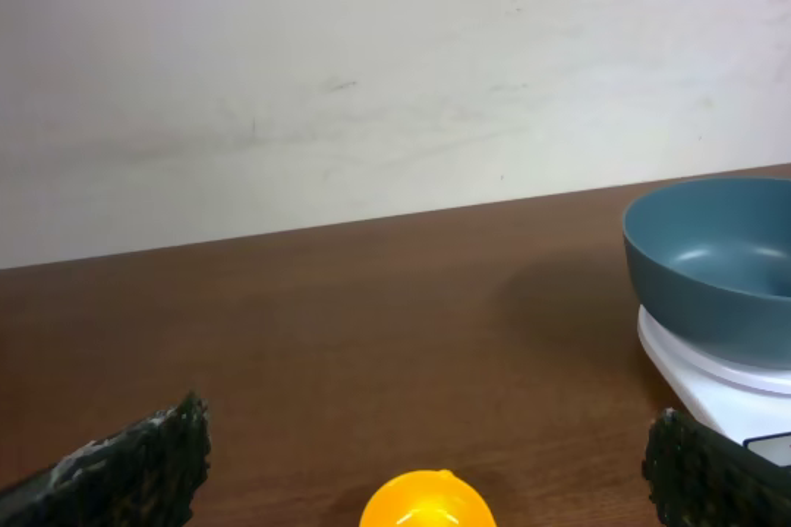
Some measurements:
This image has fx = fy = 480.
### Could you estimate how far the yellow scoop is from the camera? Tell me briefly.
About 9.5 in from the camera.

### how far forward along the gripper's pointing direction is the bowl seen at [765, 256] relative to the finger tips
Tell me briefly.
Around 10.1 in forward.

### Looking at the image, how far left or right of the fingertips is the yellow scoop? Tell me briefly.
Approximately 0.2 in to the left.

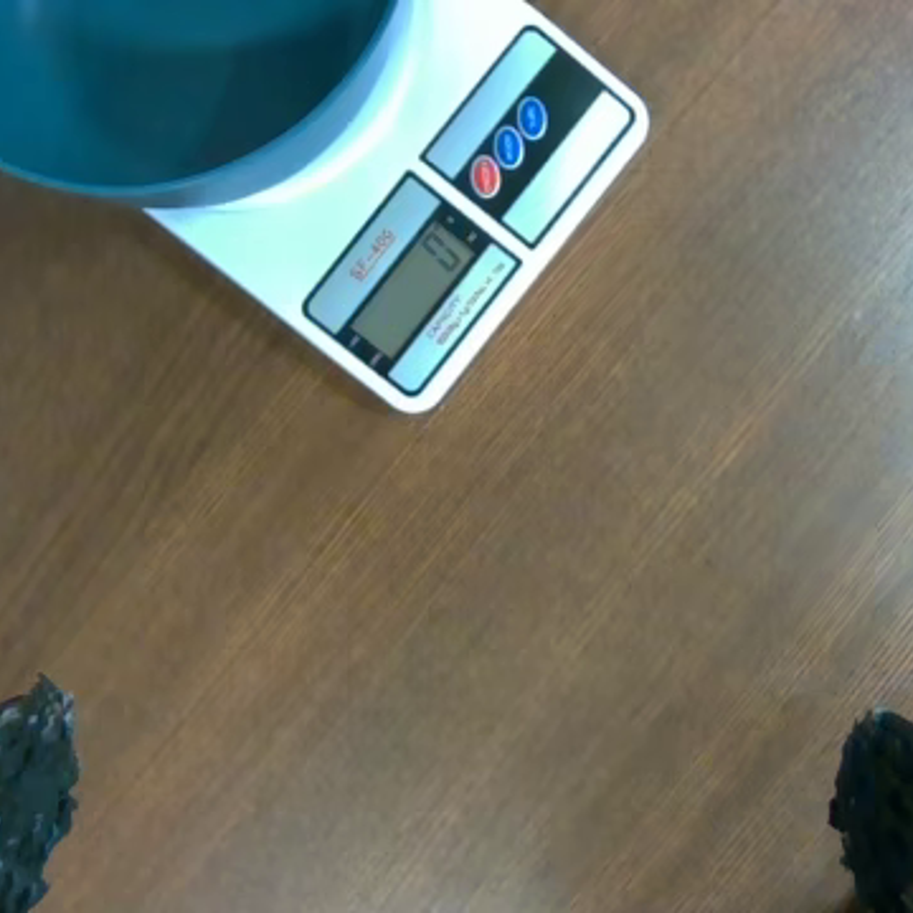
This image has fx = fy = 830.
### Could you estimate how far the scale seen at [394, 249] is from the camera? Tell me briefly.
About 12.3 in from the camera.

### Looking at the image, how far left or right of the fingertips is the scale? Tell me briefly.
Approximately 1.2 in to the left.

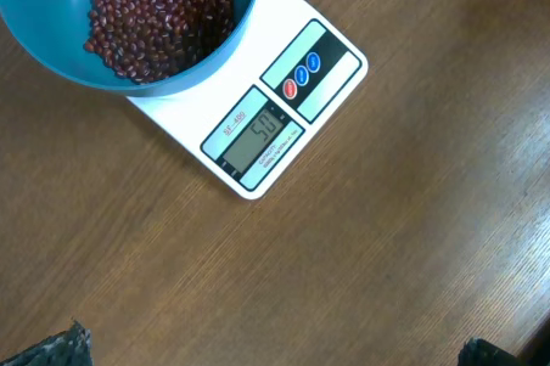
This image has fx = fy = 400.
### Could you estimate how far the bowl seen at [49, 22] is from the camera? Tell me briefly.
About 10.5 in from the camera.

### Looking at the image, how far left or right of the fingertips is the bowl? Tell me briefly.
Approximately 6.2 in to the left.

